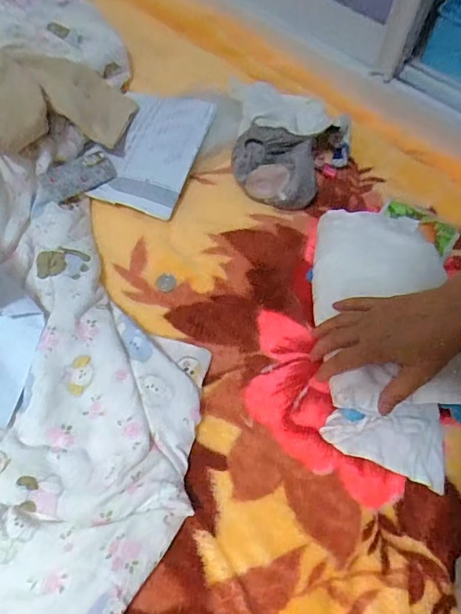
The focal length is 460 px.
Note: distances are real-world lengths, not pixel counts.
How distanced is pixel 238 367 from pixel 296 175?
0.276m

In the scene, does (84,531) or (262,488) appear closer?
(84,531)

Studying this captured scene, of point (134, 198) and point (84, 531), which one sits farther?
point (134, 198)

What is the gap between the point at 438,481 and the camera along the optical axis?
0.467 meters

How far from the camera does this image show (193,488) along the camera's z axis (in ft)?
1.451

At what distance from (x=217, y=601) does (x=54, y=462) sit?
0.614ft

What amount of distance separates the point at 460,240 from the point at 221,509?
44.5cm

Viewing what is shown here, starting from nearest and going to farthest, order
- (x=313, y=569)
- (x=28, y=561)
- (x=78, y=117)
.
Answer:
(x=28, y=561) → (x=313, y=569) → (x=78, y=117)

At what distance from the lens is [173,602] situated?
398 millimetres

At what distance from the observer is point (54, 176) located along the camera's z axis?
575 millimetres

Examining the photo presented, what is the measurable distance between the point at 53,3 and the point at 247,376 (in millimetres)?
725

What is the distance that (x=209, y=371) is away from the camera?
0.500 m

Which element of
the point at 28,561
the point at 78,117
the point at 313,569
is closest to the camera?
the point at 28,561

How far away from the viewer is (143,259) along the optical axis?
1.880 feet

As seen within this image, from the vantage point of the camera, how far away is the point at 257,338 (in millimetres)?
526

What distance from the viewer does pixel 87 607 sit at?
36.0 centimetres

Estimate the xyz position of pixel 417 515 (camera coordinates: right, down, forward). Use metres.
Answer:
(0.187, 0.209, 0.460)

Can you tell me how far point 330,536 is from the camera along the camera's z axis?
1.415ft

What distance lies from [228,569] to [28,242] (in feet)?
1.349

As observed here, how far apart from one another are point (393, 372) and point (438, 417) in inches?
3.93

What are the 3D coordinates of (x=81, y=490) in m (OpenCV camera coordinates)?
(-0.128, 0.158, 0.397)

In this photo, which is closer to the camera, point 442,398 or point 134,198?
point 442,398

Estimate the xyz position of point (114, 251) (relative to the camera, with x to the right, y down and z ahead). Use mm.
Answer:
(-143, -68, 568)
